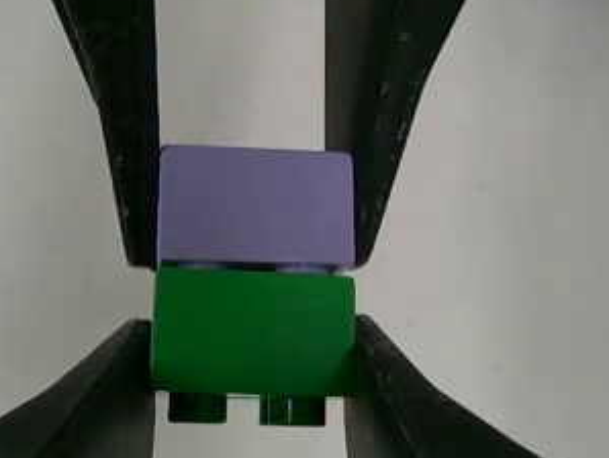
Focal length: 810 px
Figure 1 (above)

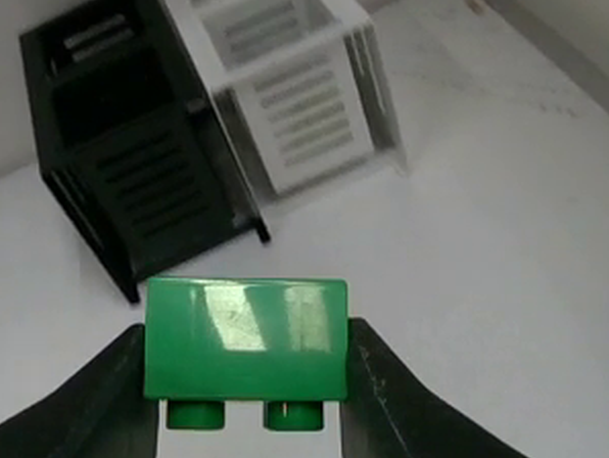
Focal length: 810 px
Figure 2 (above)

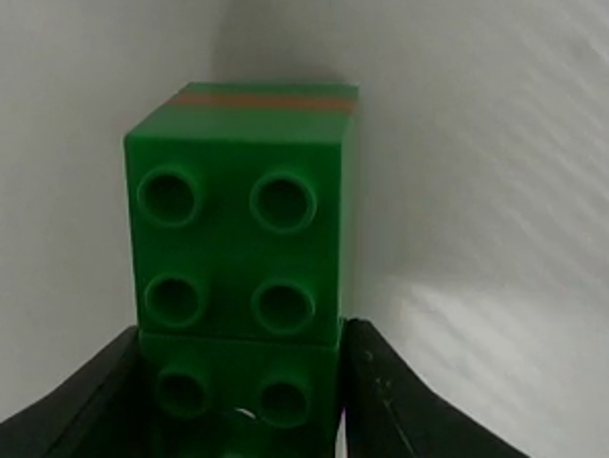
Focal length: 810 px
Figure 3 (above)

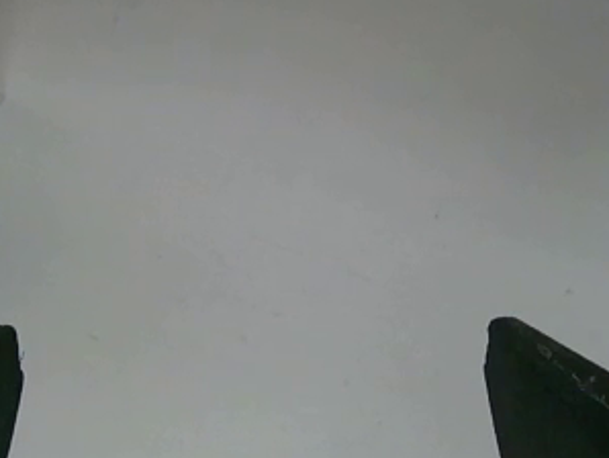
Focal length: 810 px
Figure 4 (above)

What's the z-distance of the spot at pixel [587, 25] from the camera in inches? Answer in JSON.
{"result_in": 16.2}

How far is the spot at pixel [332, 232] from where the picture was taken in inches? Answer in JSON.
{"result_in": 17.3}

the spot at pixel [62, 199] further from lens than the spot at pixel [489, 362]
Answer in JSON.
{"result": true}

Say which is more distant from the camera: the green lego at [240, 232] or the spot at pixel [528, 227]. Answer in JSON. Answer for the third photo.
{"result": "spot at pixel [528, 227]"}

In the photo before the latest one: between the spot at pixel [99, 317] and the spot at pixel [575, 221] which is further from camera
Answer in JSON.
{"result": "spot at pixel [99, 317]"}

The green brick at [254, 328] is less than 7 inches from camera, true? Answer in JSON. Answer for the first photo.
{"result": true}

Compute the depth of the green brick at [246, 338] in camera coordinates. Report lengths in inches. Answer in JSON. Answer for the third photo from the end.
{"result_in": 5.0}

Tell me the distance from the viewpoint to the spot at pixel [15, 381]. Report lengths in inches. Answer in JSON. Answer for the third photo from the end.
{"result_in": 21.2}

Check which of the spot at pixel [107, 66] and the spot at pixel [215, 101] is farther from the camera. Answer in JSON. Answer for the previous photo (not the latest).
{"result": "spot at pixel [107, 66]"}

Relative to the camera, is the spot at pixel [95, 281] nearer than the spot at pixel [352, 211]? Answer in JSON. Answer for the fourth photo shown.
{"result": false}

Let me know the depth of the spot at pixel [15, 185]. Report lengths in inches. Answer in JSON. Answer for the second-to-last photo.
{"result_in": 6.8}

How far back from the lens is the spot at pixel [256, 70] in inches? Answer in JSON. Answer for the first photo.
{"result_in": 16.5}

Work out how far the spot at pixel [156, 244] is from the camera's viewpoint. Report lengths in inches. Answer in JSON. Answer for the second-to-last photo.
{"result_in": 4.7}

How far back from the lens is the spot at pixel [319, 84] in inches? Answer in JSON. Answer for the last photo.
{"result_in": 18.8}

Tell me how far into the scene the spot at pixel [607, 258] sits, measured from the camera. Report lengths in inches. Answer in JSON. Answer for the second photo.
{"result_in": 18.7}

